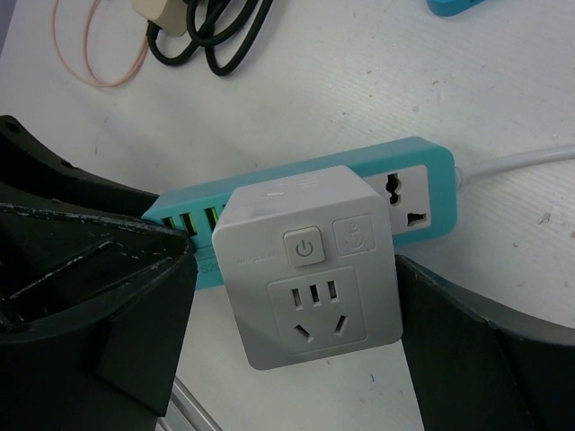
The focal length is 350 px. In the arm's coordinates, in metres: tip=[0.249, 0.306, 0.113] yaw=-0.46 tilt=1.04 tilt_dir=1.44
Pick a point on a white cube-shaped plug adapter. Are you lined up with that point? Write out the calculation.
White cube-shaped plug adapter: pixel (302, 241)
Where the gripper would land if lowered vertically: (291, 263)
Error right in the picture ≈ 0.021 m
Error up in the picture ≈ 0.008 m
Picture right, in the arm's axes = (cos(yaw), sin(yaw)) = (cos(-0.46), sin(-0.46)) = (0.896, -0.444)
Picture up, in the arm's axes = (-sin(yaw), cos(yaw)) = (0.444, 0.896)
Move = error right × picture right + error up × picture up = 0.021 × (0.896, -0.444) + 0.008 × (0.444, 0.896) = (0.022, -0.002) m
New position = tip + move = (0.249, 0.306) + (0.022, -0.002) = (0.271, 0.304) m
Distance to move = √(0.022² + (-0.002)²) = 0.022 m
Lined up (within 0.02 m)? 0.022 ≥ 0.02, so no
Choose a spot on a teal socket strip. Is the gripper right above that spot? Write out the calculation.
Teal socket strip: pixel (192, 210)
Where the gripper would land if lowered vertically: (291, 263)
Error right in the picture ≈ -0.050 m
Error up in the picture ≈ 0.024 m
Picture right, in the arm's axes = (cos(yaw), sin(yaw)) = (cos(-0.46), sin(-0.46)) = (0.896, -0.444)
Picture up, in the arm's axes = (-sin(yaw), cos(yaw)) = (0.444, 0.896)
Move = error right × picture right + error up × picture up = -0.050 × (0.896, -0.444) + 0.024 × (0.444, 0.896) = (-0.034, 0.044) m
New position = tip + move = (0.249, 0.306) + (-0.034, 0.044) = (0.215, 0.350) m
Distance to move = √((-0.034)² + 0.044²) = 0.056 m
Lined up (within 0.02 m)? 0.056 ≥ 0.02, so no
